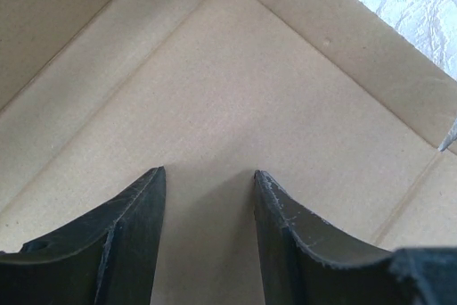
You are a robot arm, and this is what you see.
gripper approach distance the box at (104, 54) ... 5 centimetres
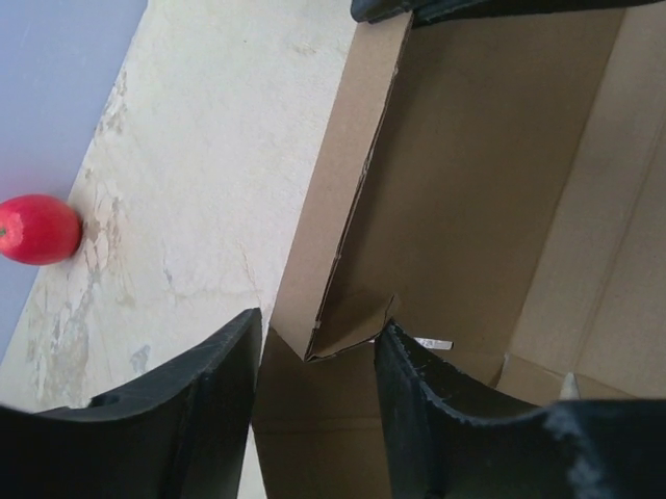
gripper approach distance the box at (489, 213) ... 4 centimetres
